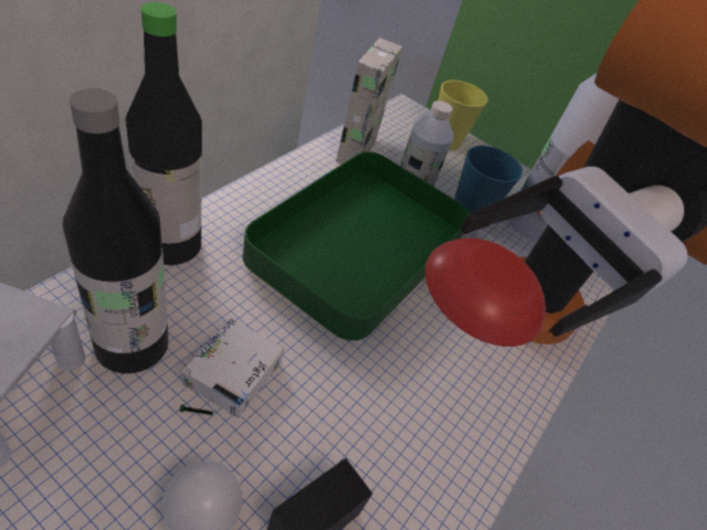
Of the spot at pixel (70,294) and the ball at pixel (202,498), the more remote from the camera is the spot at pixel (70,294).
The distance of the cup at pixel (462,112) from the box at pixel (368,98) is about 8 inches.
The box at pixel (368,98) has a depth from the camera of 31 inches.
